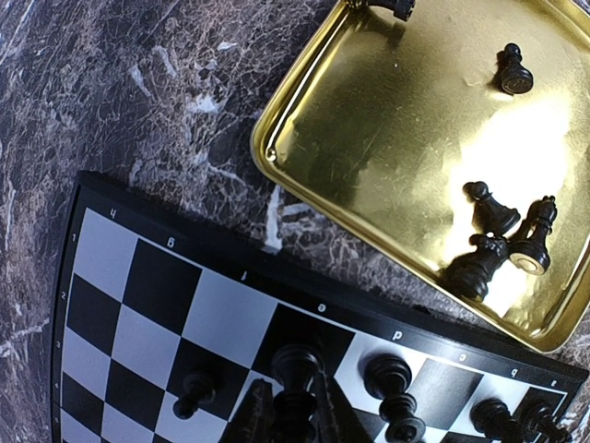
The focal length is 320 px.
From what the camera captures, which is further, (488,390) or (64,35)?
(64,35)

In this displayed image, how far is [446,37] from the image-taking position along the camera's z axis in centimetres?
11.6

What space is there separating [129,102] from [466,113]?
159mm

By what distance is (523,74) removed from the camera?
9.8cm

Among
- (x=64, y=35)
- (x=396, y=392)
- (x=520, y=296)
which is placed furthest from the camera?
(x=64, y=35)

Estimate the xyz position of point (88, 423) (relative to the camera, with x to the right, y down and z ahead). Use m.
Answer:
(-0.115, 0.116, 0.132)

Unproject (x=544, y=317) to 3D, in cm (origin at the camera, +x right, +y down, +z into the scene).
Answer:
(12.7, 4.7, 11.5)

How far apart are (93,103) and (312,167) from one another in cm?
12.3

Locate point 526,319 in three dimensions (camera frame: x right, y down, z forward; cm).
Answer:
(11.5, 4.7, 11.7)

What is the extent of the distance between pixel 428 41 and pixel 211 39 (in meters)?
0.10

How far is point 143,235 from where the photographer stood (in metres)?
0.12

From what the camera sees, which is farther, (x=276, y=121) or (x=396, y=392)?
(x=276, y=121)

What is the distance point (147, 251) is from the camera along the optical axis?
0.12 metres

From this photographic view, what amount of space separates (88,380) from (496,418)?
196 millimetres

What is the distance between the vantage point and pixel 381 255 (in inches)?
4.98

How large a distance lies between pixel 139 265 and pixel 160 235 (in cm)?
1.7

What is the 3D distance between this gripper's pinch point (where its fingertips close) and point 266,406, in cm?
2.3

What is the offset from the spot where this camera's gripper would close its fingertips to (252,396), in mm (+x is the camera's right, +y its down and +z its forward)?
(-12, -7, -15)

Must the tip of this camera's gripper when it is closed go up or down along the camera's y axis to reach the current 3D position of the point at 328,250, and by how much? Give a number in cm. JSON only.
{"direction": "up", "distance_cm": 4.2}

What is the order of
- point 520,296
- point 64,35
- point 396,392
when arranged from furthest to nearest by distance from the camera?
point 64,35 > point 520,296 > point 396,392

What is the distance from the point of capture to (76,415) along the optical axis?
0.13m

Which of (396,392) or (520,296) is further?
(520,296)

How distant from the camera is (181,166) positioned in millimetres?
135

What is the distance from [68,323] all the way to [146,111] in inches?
4.48

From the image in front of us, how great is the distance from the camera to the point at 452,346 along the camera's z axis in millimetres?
108

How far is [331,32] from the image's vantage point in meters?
0.12

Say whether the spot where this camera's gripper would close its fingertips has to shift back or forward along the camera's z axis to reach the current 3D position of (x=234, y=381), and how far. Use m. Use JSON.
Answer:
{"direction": "forward", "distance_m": 0.026}
